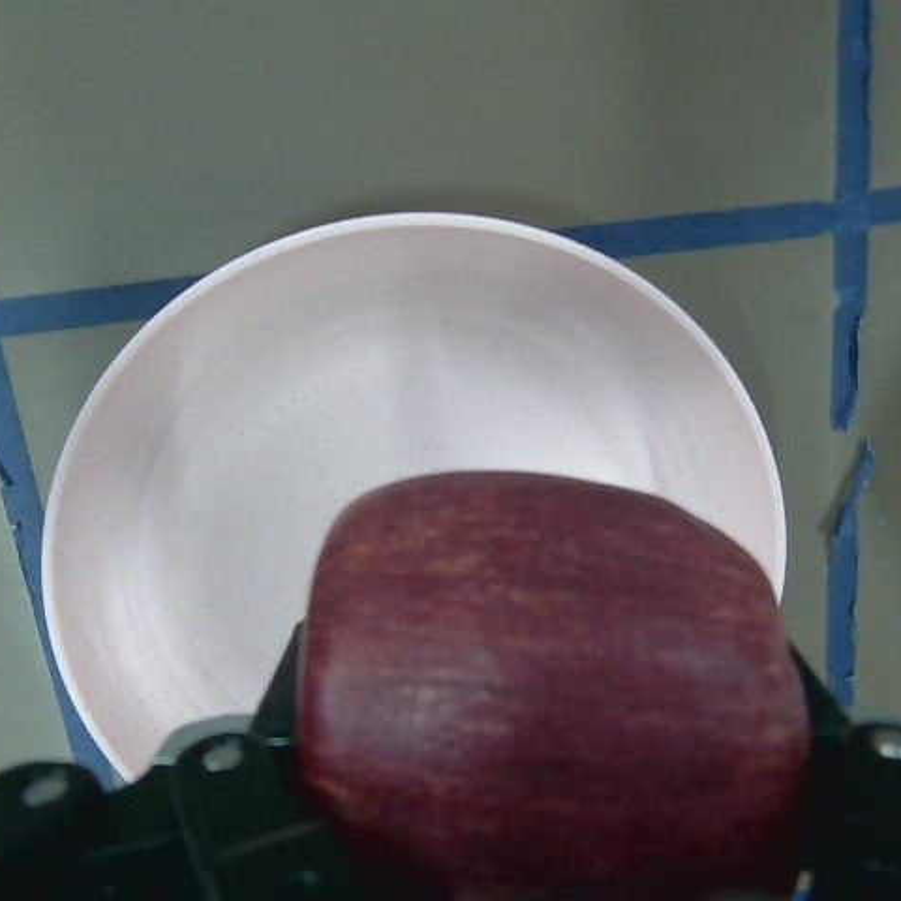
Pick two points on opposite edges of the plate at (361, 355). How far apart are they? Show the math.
Actual size ≈ 18.1 cm
Edges: (43, 555), (724, 360)
Apparent size = √((724 − 43)² + (555 − 360)²) = 708 px
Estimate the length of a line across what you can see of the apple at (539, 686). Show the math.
Actual size ≈ 6.6 cm
Edges: (299, 686), (800, 686)
Apparent size = 800 − 299 = 501 px
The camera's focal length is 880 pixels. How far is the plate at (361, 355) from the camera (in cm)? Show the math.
Distance = focal length × actual size ÷ apparent size = 880 × 18.1 ÷ 708 = 22.5 cm
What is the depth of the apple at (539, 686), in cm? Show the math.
Distance = focal length × actual size ÷ apparent size = 880 × 6.6 ÷ 501 = 11.6 cm
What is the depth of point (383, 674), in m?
0.11
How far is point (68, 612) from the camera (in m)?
0.23
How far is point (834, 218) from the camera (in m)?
0.25
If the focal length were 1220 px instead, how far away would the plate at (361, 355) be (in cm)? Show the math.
Distance = focal length × actual size ÷ apparent size = 1220 × 18.1 ÷ 708 = 31.2 cm
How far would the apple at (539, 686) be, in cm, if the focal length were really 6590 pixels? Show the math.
Distance = focal length × actual size ÷ apparent size = 6590 × 6.6 ÷ 501 = 86.8 cm
